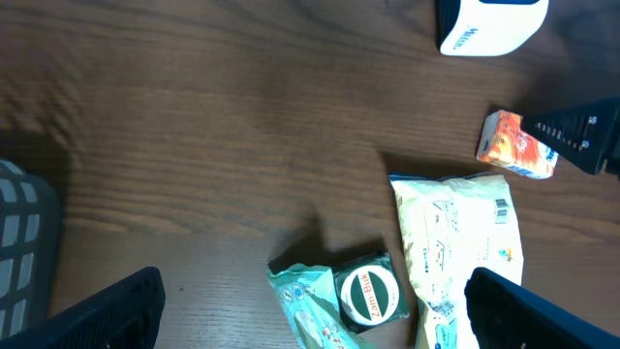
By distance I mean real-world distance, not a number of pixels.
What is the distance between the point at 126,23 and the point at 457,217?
37.2 cm

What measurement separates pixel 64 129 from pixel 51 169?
0.131 ft

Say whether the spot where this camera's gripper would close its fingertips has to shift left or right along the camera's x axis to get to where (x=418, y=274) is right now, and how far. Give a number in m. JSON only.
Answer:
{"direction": "right", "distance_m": 0.094}

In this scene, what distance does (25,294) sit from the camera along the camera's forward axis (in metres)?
0.246

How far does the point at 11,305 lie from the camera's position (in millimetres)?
231

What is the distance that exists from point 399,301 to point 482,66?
10.70 inches

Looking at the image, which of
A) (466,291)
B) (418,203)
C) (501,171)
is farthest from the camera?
(501,171)

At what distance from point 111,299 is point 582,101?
0.475m

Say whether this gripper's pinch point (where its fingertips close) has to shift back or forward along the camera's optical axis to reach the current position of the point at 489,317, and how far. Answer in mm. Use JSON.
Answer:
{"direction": "back", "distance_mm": 17}

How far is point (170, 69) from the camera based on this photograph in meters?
0.316

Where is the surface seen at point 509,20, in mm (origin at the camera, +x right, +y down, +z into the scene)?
(187, -147, 297)

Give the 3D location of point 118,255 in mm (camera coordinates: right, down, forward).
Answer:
(-185, 77, 298)

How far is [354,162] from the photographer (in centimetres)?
32.8

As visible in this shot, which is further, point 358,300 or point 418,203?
point 358,300

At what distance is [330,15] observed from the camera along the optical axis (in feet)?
1.110

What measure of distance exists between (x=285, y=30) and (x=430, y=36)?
161mm

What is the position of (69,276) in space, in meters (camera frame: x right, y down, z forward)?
(-0.228, 0.095, 0.292)

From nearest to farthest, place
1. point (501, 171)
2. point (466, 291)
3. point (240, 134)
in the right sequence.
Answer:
1. point (466, 291)
2. point (240, 134)
3. point (501, 171)

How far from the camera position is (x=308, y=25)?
1.098 ft

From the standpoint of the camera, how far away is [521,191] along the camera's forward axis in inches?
13.55

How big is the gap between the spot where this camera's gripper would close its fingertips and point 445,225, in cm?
21.2

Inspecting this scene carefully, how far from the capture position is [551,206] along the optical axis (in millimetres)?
346

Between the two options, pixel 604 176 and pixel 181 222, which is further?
pixel 604 176

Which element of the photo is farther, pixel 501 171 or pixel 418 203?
pixel 501 171

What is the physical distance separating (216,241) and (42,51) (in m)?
0.253

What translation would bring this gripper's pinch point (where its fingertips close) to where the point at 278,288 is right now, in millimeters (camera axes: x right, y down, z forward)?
(-30, 68, 187)

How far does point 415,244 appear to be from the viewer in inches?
10.94
